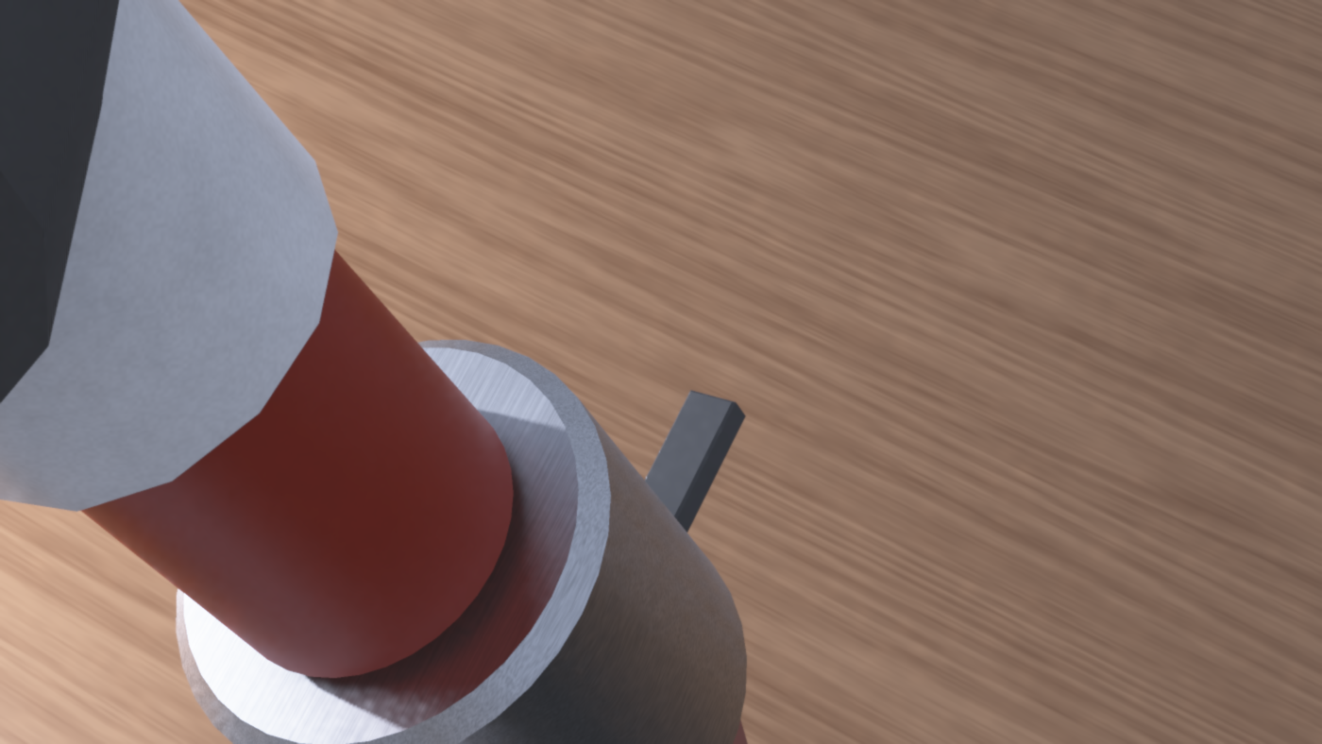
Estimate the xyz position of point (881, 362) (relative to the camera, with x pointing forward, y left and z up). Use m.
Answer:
(0.731, -0.070, 0.003)

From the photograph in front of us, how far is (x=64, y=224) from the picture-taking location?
217mm

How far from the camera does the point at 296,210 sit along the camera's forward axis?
268 millimetres

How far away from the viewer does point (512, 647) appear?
316mm

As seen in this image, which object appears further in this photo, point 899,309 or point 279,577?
point 899,309

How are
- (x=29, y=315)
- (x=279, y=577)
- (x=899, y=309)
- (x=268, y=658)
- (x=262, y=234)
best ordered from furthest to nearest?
1. (x=899, y=309)
2. (x=268, y=658)
3. (x=279, y=577)
4. (x=262, y=234)
5. (x=29, y=315)

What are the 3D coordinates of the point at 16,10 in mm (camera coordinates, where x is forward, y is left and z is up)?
(204, 57, 32)

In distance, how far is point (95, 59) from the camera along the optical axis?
22.5cm

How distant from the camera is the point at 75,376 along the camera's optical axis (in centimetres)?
24.9

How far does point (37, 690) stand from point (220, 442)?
0.429 metres

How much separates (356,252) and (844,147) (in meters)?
0.169

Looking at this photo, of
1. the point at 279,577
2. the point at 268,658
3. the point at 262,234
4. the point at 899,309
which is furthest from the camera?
the point at 899,309

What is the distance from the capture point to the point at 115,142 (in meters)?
0.238

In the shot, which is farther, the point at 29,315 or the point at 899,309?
the point at 899,309

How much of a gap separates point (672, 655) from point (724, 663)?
0.065 feet

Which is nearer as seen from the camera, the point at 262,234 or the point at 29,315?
the point at 29,315

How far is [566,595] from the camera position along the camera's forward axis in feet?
1.044

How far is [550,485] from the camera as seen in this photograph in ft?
1.074

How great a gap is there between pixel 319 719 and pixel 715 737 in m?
0.068

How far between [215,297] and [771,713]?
1.378ft

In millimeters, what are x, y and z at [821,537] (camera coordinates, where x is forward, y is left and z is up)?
(691, -48, -50)

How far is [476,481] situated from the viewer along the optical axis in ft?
1.031

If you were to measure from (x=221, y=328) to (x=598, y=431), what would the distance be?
88 mm
